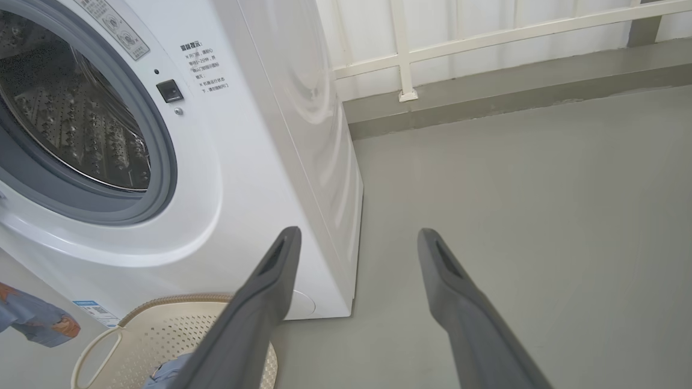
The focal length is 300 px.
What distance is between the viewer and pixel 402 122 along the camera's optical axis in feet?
3.435

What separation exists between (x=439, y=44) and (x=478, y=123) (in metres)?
0.297

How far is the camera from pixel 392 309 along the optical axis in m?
0.547

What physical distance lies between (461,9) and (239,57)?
0.914 m

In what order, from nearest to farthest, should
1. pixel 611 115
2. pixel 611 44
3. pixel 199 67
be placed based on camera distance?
pixel 199 67, pixel 611 115, pixel 611 44

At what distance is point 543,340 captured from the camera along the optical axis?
0.441 m

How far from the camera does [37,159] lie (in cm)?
45.8

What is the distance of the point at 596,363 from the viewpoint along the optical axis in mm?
399

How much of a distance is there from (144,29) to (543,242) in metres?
0.693

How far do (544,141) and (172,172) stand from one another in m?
0.898

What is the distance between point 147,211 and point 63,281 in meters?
0.313

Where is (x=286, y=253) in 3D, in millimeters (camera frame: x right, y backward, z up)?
(-18, -91, -18)

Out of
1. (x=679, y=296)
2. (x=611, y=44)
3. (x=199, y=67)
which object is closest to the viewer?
(x=199, y=67)

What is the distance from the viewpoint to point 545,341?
43.9 centimetres

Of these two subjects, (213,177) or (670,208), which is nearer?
(213,177)

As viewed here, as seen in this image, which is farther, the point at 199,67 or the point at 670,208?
the point at 670,208

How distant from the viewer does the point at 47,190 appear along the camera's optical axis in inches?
17.65

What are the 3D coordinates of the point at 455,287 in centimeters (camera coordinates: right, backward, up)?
(3.1, -8.4, -2.6)

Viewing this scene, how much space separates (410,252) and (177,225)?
1.443ft

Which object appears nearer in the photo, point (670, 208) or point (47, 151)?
point (47, 151)

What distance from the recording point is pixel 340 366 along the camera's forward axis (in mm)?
493

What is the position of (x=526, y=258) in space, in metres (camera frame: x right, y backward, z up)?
(0.338, -0.554, -0.121)

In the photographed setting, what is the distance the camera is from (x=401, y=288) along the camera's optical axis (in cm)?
57.7
